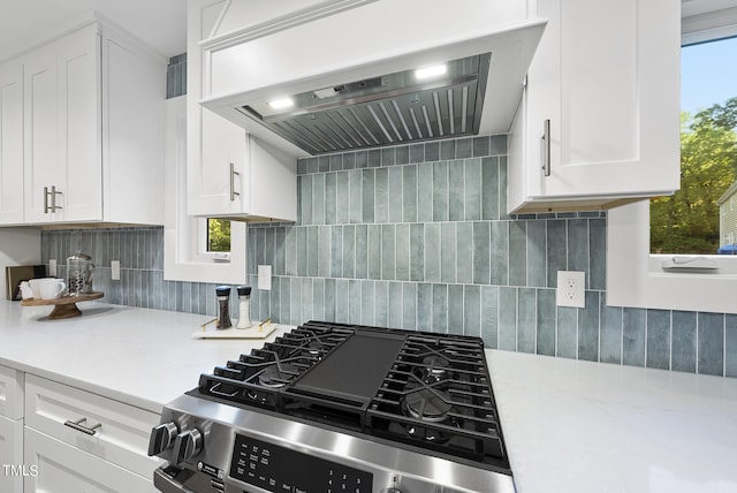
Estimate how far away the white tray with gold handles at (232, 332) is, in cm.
129.7
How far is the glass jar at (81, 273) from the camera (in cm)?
181.9
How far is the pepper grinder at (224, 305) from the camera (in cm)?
135.7
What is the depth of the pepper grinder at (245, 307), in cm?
135.8
